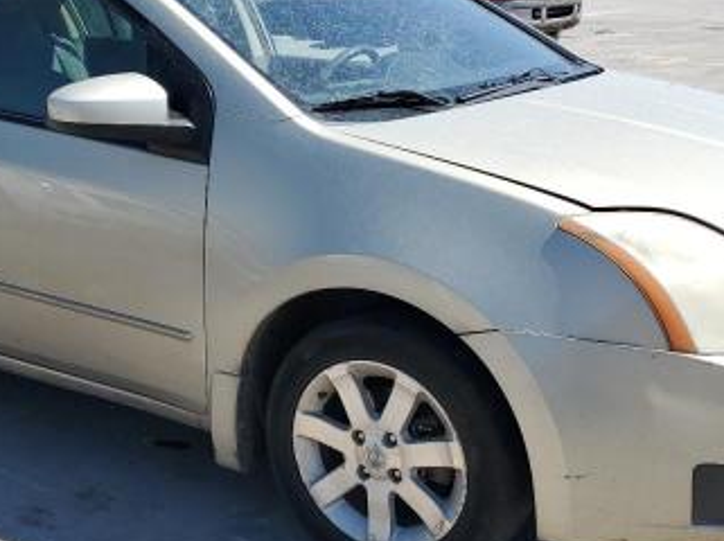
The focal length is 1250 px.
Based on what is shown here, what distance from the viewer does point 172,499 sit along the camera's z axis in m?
3.78

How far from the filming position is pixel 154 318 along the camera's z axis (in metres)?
3.51

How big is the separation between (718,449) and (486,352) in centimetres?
55

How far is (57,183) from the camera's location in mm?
3607

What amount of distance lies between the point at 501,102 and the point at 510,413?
3.41 ft

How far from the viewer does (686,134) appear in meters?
3.44

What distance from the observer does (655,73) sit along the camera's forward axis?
48.5 ft

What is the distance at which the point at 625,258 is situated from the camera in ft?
9.24

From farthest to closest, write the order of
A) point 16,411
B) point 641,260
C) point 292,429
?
point 16,411
point 292,429
point 641,260

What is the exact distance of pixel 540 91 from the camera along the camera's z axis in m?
3.84

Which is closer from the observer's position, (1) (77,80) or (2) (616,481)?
(2) (616,481)

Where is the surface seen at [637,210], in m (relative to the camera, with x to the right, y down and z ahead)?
(0.63, -0.14, 2.94)

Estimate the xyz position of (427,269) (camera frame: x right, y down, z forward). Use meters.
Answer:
(0.15, 0.00, 2.98)

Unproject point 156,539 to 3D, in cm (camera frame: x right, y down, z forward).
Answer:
(-59, 77, 352)

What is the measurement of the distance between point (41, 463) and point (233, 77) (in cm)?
150

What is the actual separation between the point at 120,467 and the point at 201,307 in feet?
2.87

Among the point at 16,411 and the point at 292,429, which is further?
the point at 16,411

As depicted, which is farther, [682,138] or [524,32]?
[524,32]

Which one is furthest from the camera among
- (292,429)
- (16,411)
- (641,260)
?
(16,411)

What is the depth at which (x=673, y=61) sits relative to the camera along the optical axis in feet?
52.9

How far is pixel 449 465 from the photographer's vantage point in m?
3.08

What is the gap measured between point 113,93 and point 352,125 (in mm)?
634

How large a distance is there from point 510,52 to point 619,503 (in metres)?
1.79
